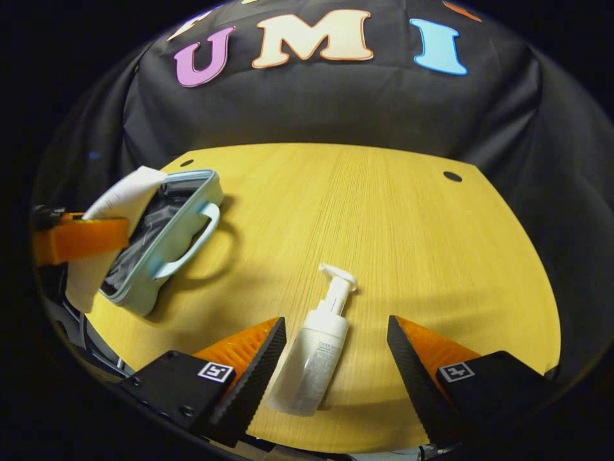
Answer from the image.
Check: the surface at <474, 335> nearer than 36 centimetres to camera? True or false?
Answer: True
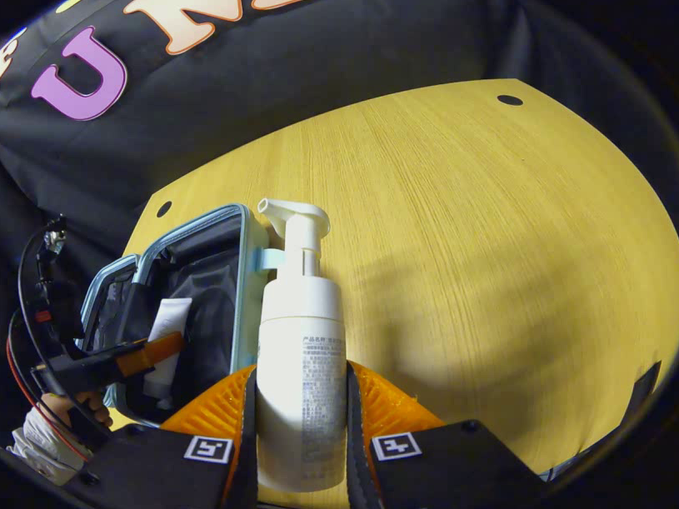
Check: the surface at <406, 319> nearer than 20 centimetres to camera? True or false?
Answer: False
